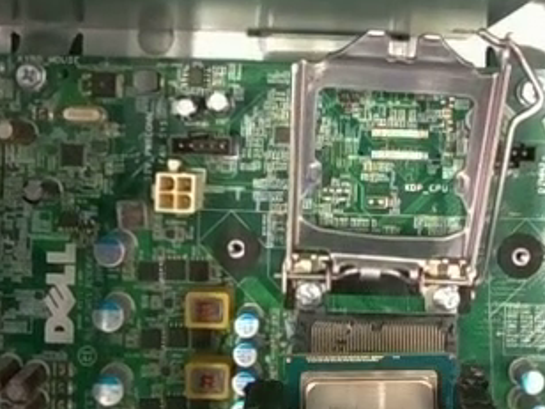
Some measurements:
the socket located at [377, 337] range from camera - 185 mm
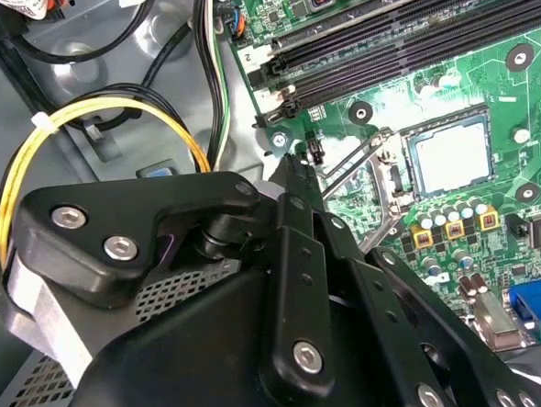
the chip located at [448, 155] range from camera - 185 mm
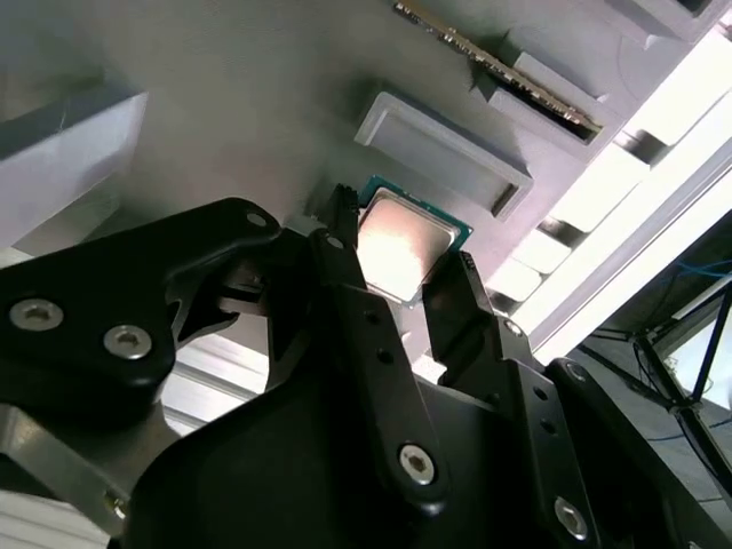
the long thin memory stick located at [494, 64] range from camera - 115 mm
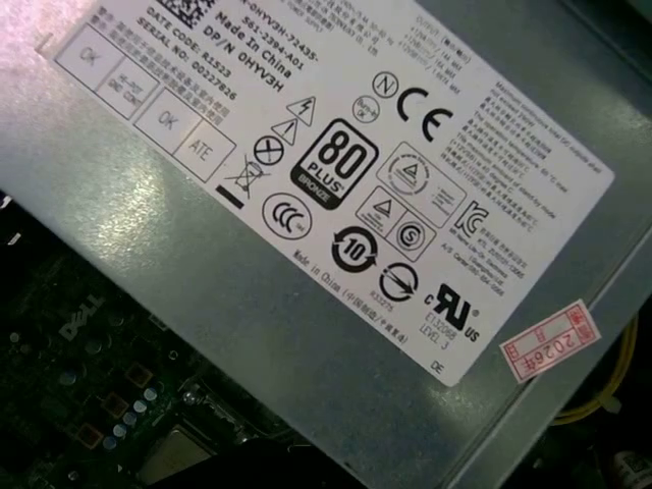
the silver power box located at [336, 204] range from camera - 60 mm
